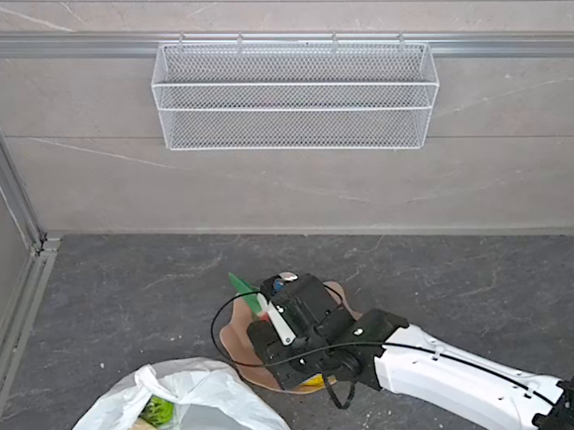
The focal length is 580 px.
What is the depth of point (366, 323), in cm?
65.1
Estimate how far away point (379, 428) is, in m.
0.949
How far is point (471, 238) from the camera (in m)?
1.215
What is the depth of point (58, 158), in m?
1.117
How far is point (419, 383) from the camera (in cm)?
59.5
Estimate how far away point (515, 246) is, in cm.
122.3
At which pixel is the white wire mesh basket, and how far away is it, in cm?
(309, 104), 89.8 cm
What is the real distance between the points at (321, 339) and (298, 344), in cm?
8.2
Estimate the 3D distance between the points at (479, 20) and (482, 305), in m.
0.504
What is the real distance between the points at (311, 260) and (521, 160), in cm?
45.1
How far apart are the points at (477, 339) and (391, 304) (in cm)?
16.9
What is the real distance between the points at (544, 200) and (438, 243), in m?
0.233
